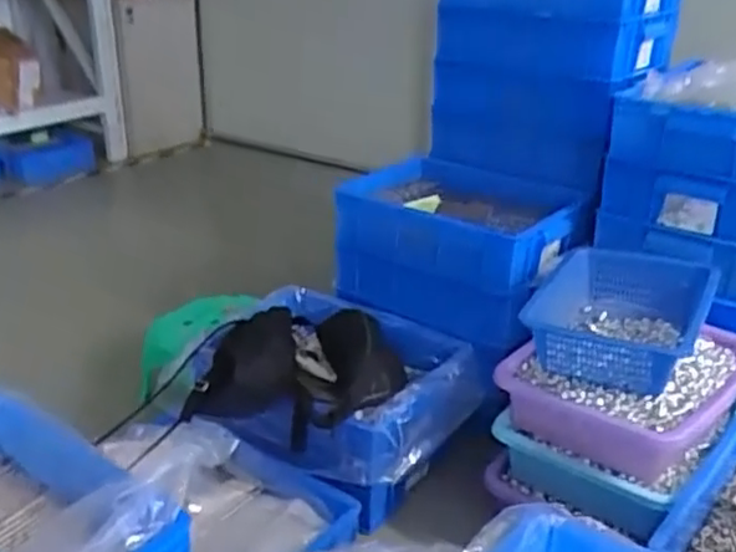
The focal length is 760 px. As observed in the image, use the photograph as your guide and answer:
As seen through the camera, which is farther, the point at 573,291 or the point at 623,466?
the point at 573,291

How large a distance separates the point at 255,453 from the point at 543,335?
0.497 metres

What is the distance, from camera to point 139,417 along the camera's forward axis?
133.0 cm

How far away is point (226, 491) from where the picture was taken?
1.209m

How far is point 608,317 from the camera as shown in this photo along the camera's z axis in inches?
48.92

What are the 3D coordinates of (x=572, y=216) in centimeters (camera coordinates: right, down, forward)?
(35.6, -10.3, 134.4)

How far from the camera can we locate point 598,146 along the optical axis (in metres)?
1.316

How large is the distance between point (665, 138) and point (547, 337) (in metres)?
0.376

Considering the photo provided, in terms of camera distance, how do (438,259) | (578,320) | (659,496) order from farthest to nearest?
(438,259)
(578,320)
(659,496)

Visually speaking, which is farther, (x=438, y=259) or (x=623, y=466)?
(x=438, y=259)

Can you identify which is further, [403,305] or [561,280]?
[403,305]

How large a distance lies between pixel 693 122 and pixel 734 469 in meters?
0.515

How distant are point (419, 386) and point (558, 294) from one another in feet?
0.946

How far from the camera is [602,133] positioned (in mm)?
1326

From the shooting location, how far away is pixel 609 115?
50.34 inches

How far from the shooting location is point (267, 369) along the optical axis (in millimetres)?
1252

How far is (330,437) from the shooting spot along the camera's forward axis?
1130 millimetres

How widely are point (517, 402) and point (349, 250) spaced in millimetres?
494

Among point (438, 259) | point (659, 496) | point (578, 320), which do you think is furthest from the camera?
point (438, 259)

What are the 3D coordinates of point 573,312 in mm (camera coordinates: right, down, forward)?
(336, 60, 1261)

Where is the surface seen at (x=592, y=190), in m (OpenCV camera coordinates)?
(0.389, -0.148, 1.341)

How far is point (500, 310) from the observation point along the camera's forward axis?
1.321 meters

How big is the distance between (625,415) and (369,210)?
620 millimetres
